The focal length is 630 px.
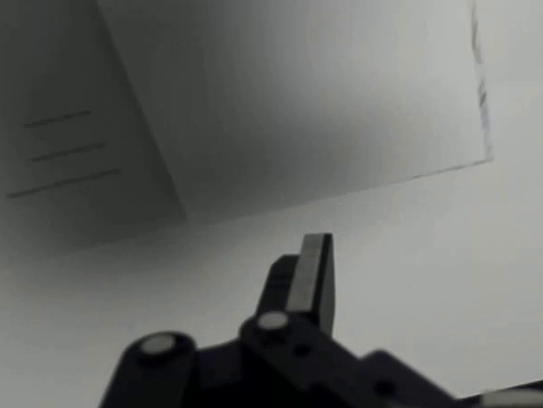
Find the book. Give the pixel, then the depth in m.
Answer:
(318, 37), 0.364 m

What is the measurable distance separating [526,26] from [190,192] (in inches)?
9.22

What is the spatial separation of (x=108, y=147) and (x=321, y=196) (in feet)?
0.43

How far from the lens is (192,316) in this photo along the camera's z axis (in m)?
0.46

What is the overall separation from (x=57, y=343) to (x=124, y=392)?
1.279ft

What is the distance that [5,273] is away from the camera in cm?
43.3

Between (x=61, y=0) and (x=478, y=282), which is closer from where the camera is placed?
(x=61, y=0)

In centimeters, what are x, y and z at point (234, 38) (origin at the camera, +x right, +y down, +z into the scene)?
(-2.0, -9.4, 36.2)

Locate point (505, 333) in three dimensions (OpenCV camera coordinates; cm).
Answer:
(19.1, 10.6, 49.3)

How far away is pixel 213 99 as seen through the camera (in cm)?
37.9

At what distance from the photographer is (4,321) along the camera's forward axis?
454 mm

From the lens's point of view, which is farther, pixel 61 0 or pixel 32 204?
pixel 32 204

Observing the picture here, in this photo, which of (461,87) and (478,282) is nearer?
(461,87)

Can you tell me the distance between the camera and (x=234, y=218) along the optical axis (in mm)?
424

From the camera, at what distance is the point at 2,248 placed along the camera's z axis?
420 mm

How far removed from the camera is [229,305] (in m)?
0.46

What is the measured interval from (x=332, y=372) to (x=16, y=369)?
1.419 feet

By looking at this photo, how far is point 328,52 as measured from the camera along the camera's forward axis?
0.37m
